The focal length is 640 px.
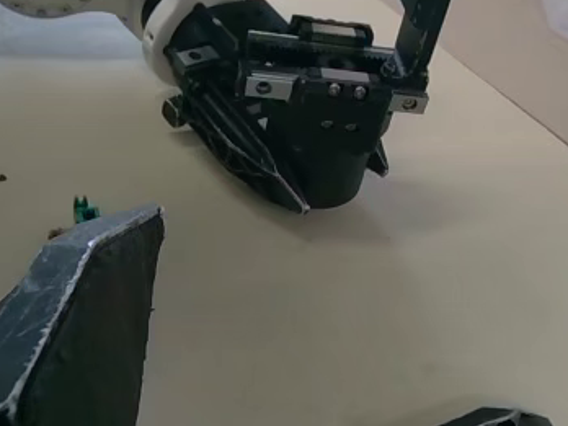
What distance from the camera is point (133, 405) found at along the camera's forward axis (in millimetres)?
90

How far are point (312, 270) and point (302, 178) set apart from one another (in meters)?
0.044

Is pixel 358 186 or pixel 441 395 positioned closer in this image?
pixel 441 395

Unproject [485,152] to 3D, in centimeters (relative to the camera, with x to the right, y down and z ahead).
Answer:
(11.7, -3.5, 36.0)

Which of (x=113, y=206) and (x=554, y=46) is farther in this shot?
(x=554, y=46)

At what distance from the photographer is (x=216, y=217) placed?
0.269 m

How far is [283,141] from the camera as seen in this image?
10.77 inches

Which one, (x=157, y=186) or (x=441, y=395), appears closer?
(x=441, y=395)

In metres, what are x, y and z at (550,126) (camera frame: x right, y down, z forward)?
(0.176, -0.057, 0.406)

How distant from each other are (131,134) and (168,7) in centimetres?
6.0

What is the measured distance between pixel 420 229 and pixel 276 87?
96mm

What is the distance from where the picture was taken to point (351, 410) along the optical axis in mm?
213

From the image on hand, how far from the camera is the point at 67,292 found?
0.072m

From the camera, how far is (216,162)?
0.297 meters

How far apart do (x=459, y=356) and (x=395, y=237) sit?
0.210ft

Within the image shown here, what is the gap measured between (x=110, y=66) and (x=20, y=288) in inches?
11.28

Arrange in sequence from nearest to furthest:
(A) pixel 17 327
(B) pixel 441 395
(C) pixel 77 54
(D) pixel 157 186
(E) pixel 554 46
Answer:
(A) pixel 17 327, (B) pixel 441 395, (D) pixel 157 186, (C) pixel 77 54, (E) pixel 554 46

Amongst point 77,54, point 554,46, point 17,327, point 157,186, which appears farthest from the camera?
point 554,46

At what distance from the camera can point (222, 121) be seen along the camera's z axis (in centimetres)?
28.4

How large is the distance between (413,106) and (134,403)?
0.656 ft

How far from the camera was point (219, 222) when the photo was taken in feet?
0.873

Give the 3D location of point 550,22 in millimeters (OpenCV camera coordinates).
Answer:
(248, -177, 562)

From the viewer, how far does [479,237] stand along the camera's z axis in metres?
0.298
